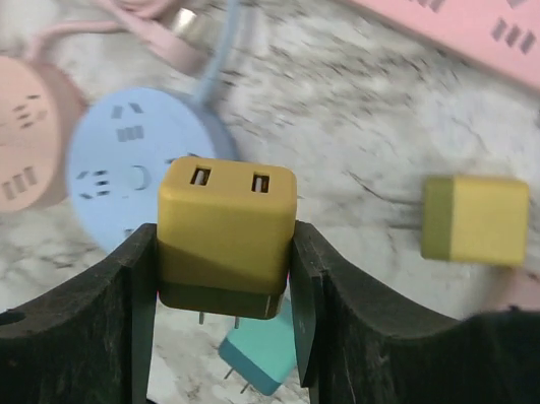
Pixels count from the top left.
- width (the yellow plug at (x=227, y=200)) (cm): 3.8
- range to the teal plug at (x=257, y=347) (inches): 9.7
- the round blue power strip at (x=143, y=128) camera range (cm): 25.9
